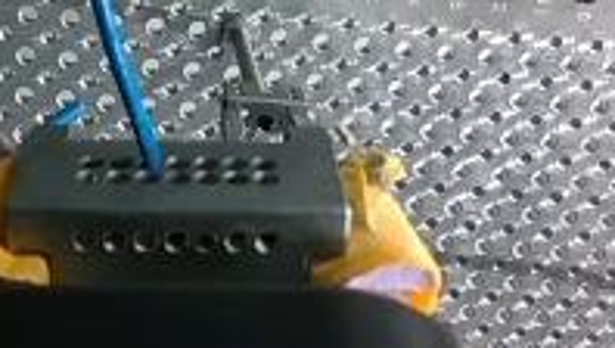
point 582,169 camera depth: 49.4 cm
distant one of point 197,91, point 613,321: point 613,321
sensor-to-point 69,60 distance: 43.4 cm
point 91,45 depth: 43.2 cm
